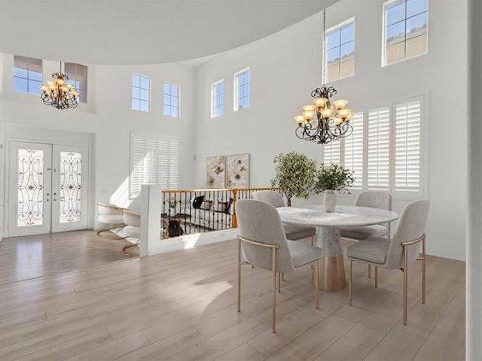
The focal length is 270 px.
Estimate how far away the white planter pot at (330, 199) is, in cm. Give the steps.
Endpoints: (330, 189), (330, 212)
Physical span ≈ 26.7 cm
Span in the image = 212 - 189 = 23 px
Distance = focal length × physical span / span in the image = 270 × 26.7 / 23 = 313.4 cm
